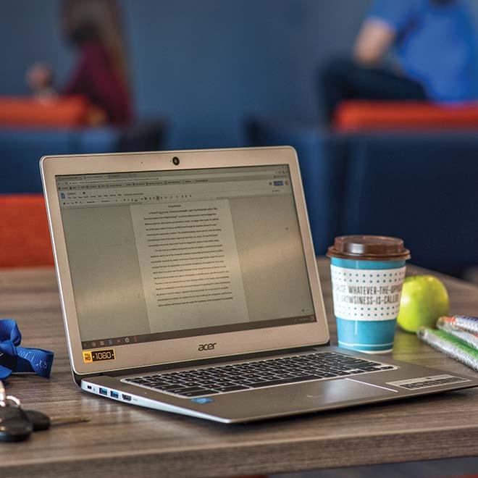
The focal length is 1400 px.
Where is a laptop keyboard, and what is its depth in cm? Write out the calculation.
Location: (256, 374)
Edge pixels: (122, 380), (395, 367)
Span in pixels = √((395 − 122)² + (380 − 367)²) = 273 px
Actual span ≈ 26.7 cm
Depth = focal length × actual span ÷ span in pixels = 1400 × 26.7 ÷ 273 = 136.9 cm
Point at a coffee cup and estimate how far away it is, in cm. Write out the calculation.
Location: (366, 290)
Edge pixels: (366, 353), (368, 235)
Span in pixels = √((368 − 366)² + (353 − 235)²) = 118 px
Actual span ≈ 12.5 cm
Depth = focal length × actual span ÷ span in pixels = 1400 × 12.5 ÷ 118 = 148.3 cm
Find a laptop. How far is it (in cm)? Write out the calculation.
Location: (203, 288)
Edge pixels: (40, 169), (471, 386)
Span in pixels = √((471 − 40)² + (386 − 169)²) = 483 px
Actual span ≈ 49.6 cm
Depth = focal length × actual span ÷ span in pixels = 1400 × 49.6 ÷ 483 = 143.8 cm
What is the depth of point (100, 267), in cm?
141.3
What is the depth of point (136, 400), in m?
1.269
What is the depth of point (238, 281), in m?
1.476
